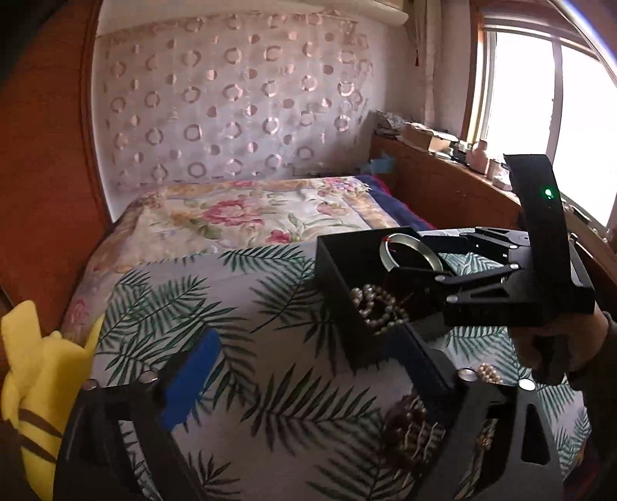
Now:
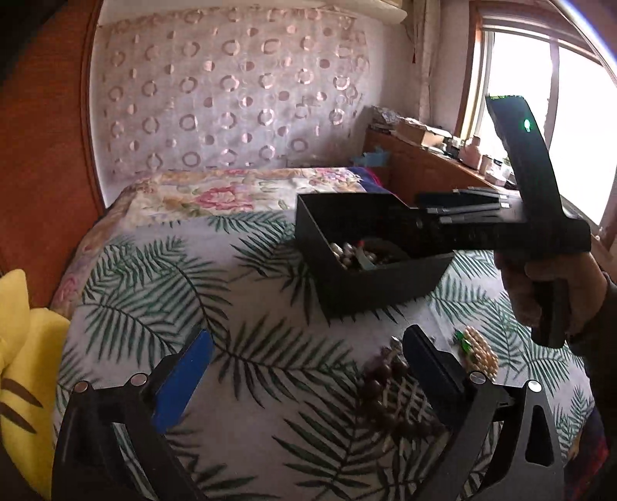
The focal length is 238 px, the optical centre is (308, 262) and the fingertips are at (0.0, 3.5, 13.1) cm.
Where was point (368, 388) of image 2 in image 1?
[391, 435]
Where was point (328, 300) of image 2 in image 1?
[353, 351]
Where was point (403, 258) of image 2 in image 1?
[424, 307]
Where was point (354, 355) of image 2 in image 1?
[378, 403]
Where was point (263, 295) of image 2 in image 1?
[287, 345]
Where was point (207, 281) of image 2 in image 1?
[229, 330]
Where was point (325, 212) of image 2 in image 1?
[344, 253]
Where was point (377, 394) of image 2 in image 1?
[400, 440]
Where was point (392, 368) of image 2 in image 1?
[413, 414]
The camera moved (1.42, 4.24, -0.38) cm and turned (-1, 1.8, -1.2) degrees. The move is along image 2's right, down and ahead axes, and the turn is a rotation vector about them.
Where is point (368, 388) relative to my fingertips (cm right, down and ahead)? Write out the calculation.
In image 1: (391, 435)
Lens distortion: too large to triangulate
Depth by eye ~ 14.3 cm
Right of the camera ~ 4.1 cm
Down from the camera ~ 8.7 cm
Offset = (right, down, depth) - fingertips = (4.1, 8.7, 14.3) - (0.0, 3.5, 13.1) = (4.1, 5.2, 1.2) cm
Is that point where the fingertips would close? no
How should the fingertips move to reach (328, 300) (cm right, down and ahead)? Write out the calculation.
In image 1: (353, 351)
Lens distortion: too large to triangulate
Depth by eye ~ 19.9 cm
Right of the camera = (x - centre x) * depth / focal length = (328 - 308) * 19.9 / 238 = 1.7 cm
Down from the camera = (y - centre y) * depth / focal length = (300 - 262) * 19.9 / 238 = 3.2 cm
Offset = (right, down, depth) - fingertips = (1.7, 3.2, 19.9) - (0.0, 3.5, 13.1) = (1.7, -0.3, 6.8) cm
Is that point where the fingertips would close? no
